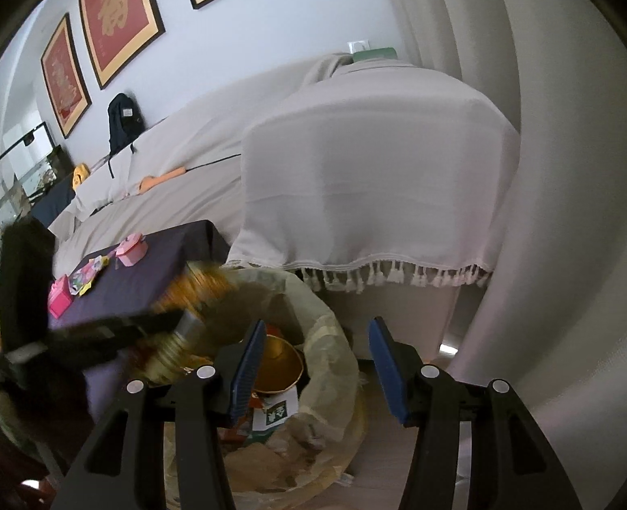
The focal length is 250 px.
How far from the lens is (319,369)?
0.17 meters

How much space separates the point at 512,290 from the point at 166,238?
0.54m

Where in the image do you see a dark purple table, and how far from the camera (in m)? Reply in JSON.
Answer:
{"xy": [154, 264], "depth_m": 0.359}

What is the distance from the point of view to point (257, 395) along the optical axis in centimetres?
22.6

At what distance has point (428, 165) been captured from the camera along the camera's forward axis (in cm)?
21.6

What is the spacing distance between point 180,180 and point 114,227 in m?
0.34

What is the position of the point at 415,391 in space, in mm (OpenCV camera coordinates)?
(34, 45, 70)

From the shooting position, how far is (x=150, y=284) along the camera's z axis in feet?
1.04

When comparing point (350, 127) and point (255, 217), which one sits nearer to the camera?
point (350, 127)

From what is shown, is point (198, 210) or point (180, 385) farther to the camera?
point (198, 210)

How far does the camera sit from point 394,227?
27.7 centimetres

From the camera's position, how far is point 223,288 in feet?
0.63

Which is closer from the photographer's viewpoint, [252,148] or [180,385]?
[180,385]

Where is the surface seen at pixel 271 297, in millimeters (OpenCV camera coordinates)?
(-46, 46, 267)

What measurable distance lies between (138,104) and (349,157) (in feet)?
5.14

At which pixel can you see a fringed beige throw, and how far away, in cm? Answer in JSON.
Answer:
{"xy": [377, 171], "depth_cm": 23.8}

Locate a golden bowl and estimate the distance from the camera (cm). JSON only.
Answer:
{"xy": [280, 362], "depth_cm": 25.3}

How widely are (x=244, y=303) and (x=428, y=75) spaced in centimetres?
34.6

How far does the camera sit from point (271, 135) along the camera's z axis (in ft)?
0.78

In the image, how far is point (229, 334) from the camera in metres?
0.30
